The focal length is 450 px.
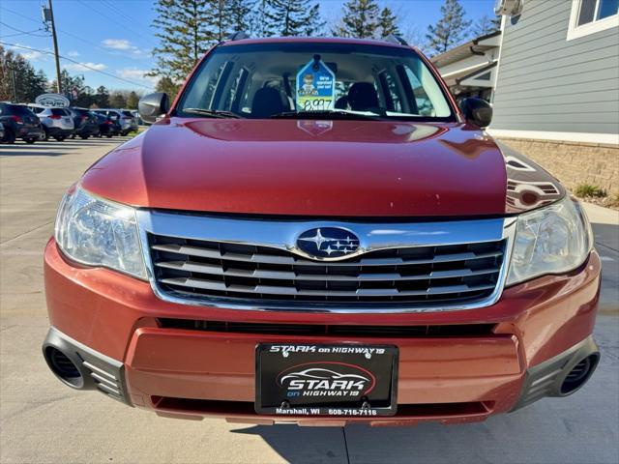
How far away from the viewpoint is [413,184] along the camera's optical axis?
1396 millimetres

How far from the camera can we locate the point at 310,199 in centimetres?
133

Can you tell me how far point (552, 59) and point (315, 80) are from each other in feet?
29.5

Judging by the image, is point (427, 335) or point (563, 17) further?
point (563, 17)

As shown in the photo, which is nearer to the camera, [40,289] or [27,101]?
[40,289]

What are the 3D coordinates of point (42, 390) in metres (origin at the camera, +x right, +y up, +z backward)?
(-1.30, -0.77, -2.20)

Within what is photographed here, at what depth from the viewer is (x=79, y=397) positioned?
216 cm

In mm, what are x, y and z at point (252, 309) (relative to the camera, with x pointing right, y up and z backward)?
(-164, -226, -1312)

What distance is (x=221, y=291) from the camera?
4.38ft

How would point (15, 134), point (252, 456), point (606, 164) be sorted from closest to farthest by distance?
point (252, 456), point (606, 164), point (15, 134)

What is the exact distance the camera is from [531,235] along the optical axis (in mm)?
1421

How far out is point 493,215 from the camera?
1.37 m

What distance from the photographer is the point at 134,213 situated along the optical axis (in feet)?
4.51

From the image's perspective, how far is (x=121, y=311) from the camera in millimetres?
1346

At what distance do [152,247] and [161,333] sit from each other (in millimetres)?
255

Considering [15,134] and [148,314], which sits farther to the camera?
[15,134]

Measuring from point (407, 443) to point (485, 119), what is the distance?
1787 millimetres

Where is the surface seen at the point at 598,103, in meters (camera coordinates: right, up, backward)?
(5.09, 2.26, -7.98)

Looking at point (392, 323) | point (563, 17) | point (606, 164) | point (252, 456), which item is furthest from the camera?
point (563, 17)

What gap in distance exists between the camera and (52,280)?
1.50 metres

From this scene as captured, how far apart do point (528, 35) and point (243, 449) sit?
1183 centimetres

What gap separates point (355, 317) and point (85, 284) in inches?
33.1

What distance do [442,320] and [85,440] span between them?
1550 millimetres
